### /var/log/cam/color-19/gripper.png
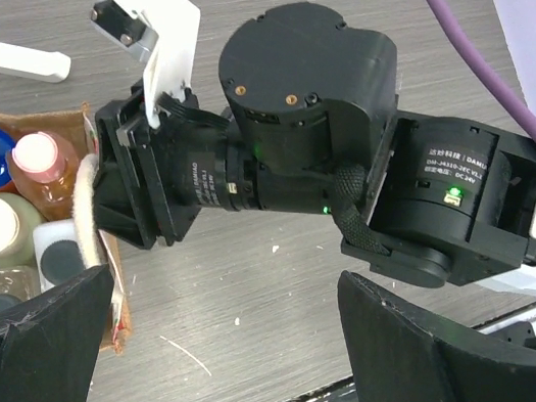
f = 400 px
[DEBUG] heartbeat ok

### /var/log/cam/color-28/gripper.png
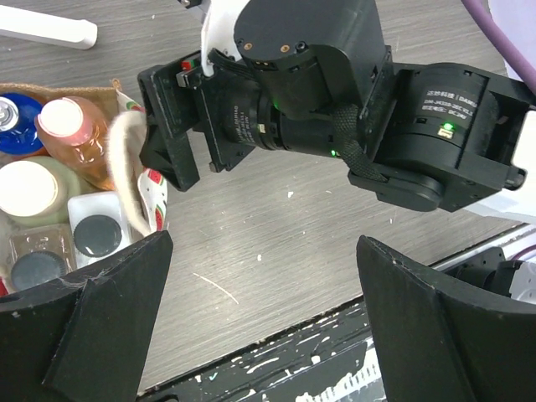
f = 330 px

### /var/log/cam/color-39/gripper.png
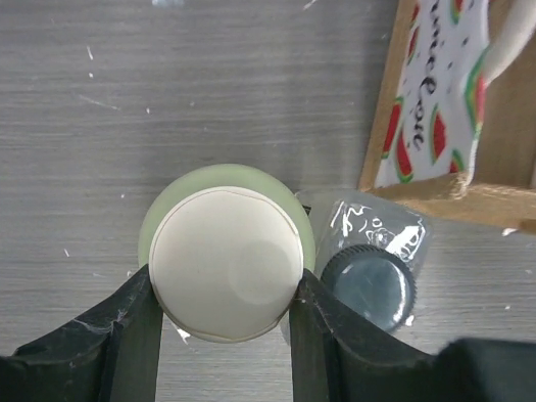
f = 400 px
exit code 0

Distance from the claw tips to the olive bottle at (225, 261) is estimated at 2.7 cm.
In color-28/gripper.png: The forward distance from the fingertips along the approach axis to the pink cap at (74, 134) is 11.4 cm.
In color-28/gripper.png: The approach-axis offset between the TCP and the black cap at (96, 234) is 6.9 cm.
